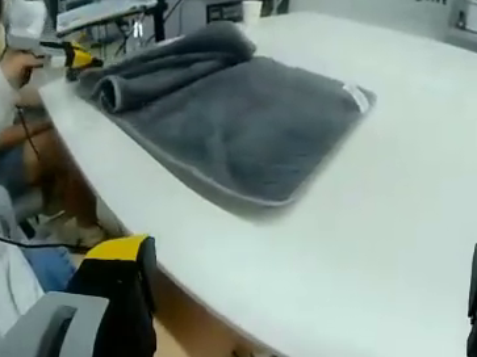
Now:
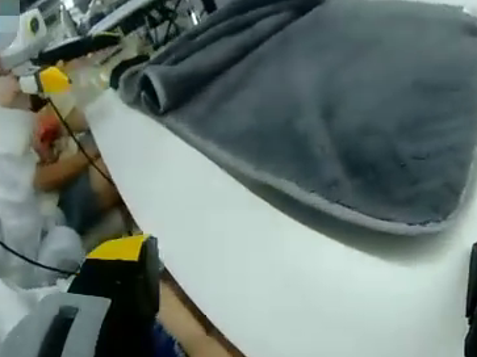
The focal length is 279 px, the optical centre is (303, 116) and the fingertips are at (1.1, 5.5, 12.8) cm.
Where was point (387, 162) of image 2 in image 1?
[254, 170]
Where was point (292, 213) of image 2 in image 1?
[192, 186]
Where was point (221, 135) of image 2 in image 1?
[156, 137]
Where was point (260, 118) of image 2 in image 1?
[184, 132]
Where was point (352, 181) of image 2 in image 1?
[231, 176]
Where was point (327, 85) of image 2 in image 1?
[232, 122]
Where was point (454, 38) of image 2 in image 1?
[328, 106]
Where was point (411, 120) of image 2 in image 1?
[277, 152]
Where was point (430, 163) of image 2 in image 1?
[279, 175]
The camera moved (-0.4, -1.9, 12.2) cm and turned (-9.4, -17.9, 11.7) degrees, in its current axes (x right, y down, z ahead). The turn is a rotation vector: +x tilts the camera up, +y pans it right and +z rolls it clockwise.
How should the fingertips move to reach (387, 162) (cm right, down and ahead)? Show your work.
Same point in image 1: (254, 170)
Lens distortion: small
With the camera's turn undone = (254, 170) rotated by (9.4, 17.9, -11.7) degrees = (349, 123)
Parallax in y = 123 - 162 = -39 px
Pixels from centre = 123 - 116 = 7 px
Depth = (focal length × move down - pixels from centre × move ahead) / parallax = (279 × (-1.9) - 7 × 12.2) / (-39) = (-530.1 - 85.4) / (-39) = -615.5 / (-39) = 15.8 cm
Right of the camera ≈ 5.0 cm
Down from the camera ≈ 2.7 cm
From the fingertips = (right, down, depth) - fingertips = (5.0, 2.7, 15.8) - (1.1, 5.5, 12.8) = (3.9, -2.8, 3.0) cm
Between the fingers? no
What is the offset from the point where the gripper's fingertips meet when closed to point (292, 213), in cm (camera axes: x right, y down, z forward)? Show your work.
Same point in image 1: (192, 186)
Lens distortion: too large to triangulate
Estimated depth ≈ 15.7 cm
Right of the camera ≈ -0.6 cm
Down from the camera ≈ 5.7 cm
From the fingertips = (right, down, depth) - fingertips = (-0.6, 5.7, 15.7) - (1.1, 5.5, 12.8) = (-1.7, 0.2, 2.9) cm
Between the fingers? no
